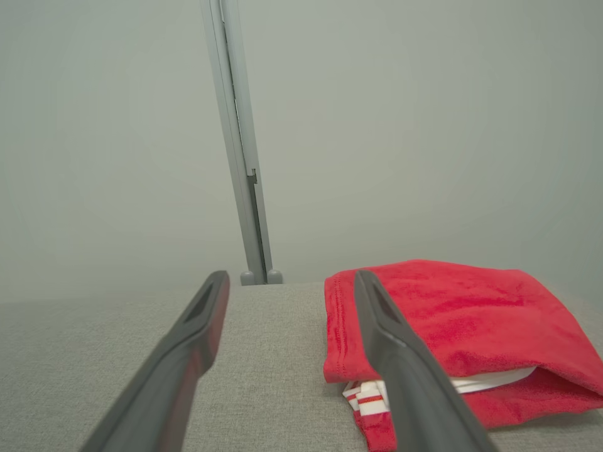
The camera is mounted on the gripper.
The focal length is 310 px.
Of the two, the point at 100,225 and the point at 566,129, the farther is the point at 100,225.
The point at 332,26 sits 63.6 centimeters from the camera.
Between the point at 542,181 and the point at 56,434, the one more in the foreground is the point at 56,434.
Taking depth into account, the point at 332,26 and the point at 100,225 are 71.7 centimeters apart.
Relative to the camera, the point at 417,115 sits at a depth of 68.0 centimeters.
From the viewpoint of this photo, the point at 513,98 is 66.3 centimeters away.
